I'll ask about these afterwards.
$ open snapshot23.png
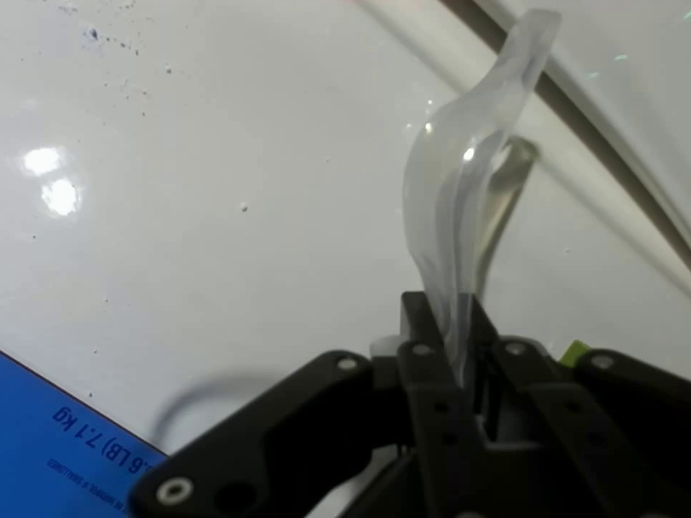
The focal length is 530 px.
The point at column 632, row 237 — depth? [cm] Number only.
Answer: 20.9
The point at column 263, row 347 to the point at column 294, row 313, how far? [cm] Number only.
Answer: 2.2
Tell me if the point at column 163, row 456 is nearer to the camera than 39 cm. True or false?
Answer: true
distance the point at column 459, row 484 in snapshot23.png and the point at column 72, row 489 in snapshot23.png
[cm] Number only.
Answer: 18.7
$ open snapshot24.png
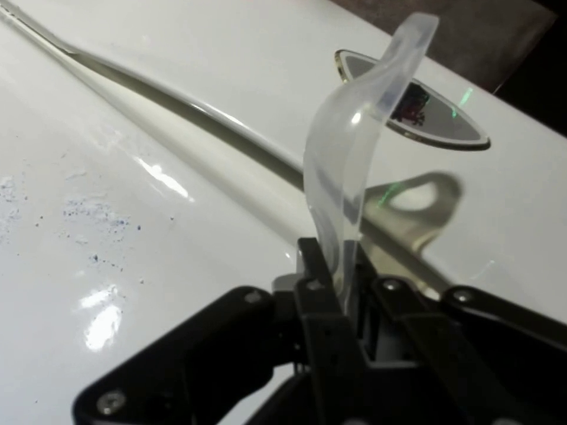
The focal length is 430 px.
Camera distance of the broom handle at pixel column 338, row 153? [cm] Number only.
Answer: 16.3
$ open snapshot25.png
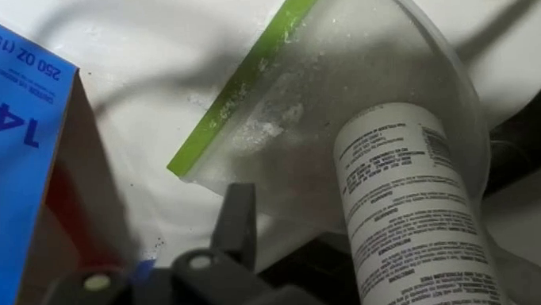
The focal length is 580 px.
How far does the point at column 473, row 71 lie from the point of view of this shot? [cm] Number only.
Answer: 39.0
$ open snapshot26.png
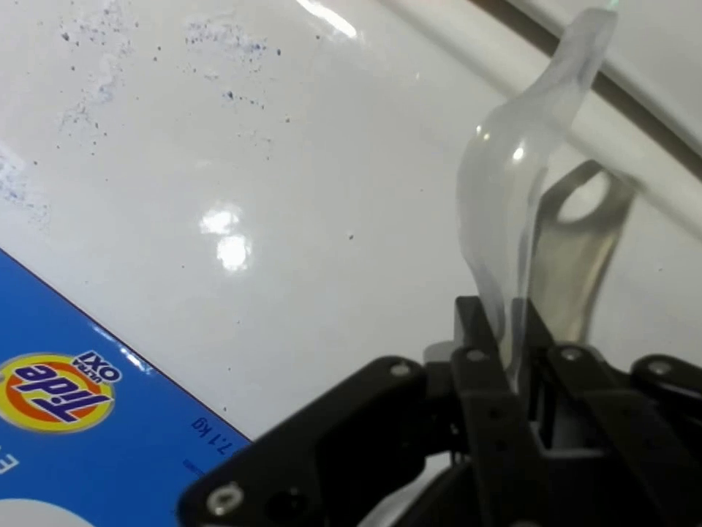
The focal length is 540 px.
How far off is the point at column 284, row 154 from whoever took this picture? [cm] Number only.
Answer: 23.6
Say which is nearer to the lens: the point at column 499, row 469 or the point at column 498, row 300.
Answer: point at column 499, row 469
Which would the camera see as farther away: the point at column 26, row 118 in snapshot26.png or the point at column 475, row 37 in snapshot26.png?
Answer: point at column 26, row 118 in snapshot26.png
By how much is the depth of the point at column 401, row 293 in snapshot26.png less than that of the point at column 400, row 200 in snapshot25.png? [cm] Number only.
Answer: 9.5
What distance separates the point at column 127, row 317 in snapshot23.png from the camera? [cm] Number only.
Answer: 22.8
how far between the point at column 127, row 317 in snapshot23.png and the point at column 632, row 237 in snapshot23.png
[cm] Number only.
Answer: 21.1
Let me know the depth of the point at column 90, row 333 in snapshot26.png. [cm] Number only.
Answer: 29.1
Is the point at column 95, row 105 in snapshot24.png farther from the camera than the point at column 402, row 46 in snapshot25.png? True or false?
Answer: false
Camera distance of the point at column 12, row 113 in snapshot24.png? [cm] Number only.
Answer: 23.0
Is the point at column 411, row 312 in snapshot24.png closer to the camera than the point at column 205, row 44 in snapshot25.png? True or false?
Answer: true
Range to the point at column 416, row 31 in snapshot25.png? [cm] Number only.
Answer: 35.5
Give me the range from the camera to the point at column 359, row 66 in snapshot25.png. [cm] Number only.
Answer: 36.7
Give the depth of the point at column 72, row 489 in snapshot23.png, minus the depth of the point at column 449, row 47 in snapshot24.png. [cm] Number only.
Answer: -86.6
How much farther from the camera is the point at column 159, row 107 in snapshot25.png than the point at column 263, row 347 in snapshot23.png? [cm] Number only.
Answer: 15.5
